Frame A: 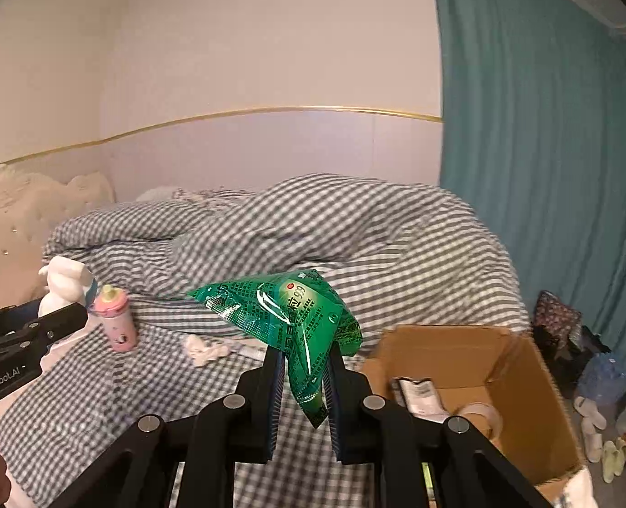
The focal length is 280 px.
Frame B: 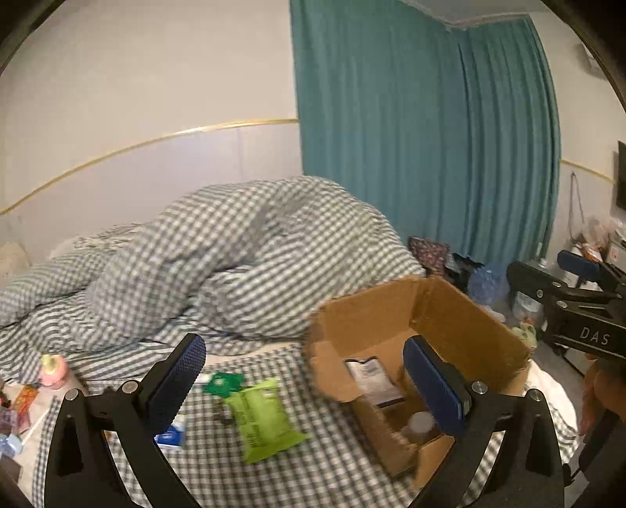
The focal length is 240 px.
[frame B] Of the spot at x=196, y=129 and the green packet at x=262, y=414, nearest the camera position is the green packet at x=262, y=414.
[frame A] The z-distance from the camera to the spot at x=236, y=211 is 0.527 meters.
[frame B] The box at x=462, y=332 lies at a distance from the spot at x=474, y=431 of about 0.399 meters.
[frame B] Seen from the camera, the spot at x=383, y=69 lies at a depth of 1.158 meters.
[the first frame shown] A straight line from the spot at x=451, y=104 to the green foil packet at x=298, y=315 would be 1.438 meters long.
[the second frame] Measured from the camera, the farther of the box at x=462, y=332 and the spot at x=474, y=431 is the box at x=462, y=332.
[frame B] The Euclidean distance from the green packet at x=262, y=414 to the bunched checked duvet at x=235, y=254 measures 0.295 meters.
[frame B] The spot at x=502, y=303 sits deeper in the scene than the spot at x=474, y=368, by 1.037 meters.
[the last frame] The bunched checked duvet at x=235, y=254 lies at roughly 0.453 meters from the camera.
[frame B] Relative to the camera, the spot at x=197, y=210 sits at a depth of 0.415 meters.
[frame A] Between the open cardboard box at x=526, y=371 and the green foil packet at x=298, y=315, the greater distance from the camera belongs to the open cardboard box.
